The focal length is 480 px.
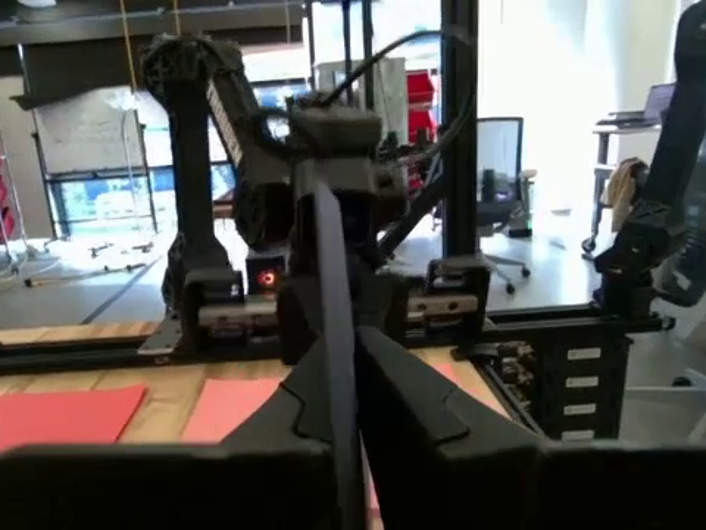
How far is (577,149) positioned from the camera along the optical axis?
4319 millimetres

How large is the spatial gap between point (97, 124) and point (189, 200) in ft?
15.154

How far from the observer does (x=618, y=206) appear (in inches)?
142.07

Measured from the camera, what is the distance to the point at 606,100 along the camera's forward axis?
4.212 m

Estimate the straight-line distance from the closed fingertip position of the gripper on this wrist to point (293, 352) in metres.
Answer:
0.188

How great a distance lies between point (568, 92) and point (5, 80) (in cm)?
516.8

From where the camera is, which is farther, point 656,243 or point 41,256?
point 41,256

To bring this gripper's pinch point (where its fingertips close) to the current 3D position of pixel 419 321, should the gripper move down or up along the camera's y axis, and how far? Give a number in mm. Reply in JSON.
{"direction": "down", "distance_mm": 58}

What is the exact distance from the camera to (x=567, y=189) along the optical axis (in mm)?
4461

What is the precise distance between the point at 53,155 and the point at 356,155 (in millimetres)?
5194

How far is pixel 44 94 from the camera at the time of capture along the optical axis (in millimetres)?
4209

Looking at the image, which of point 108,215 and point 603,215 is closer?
point 603,215

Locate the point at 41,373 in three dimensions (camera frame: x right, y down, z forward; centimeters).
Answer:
(-43.2, 15.0, 62.2)

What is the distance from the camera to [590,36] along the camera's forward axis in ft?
13.939

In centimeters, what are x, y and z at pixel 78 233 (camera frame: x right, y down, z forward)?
(-283.0, -32.7, 467.0)

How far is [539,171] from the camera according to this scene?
4.453 m

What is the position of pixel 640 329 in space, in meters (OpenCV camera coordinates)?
(0.392, 0.088, 0.683)

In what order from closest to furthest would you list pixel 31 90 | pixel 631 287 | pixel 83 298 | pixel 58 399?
pixel 58 399 → pixel 631 287 → pixel 83 298 → pixel 31 90

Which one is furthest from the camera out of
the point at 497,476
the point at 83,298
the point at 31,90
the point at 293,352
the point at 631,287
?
the point at 31,90

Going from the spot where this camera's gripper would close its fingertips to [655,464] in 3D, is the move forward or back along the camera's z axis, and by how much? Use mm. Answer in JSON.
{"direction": "back", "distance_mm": 73}

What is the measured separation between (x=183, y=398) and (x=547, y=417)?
508mm

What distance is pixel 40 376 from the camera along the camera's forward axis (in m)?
0.618

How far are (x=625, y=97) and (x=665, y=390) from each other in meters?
3.088

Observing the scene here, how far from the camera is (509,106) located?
432.0 centimetres

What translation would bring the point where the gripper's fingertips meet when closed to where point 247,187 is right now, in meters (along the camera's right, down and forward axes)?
(-0.091, -0.086, 0.291)

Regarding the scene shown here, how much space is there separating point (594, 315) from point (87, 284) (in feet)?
13.330
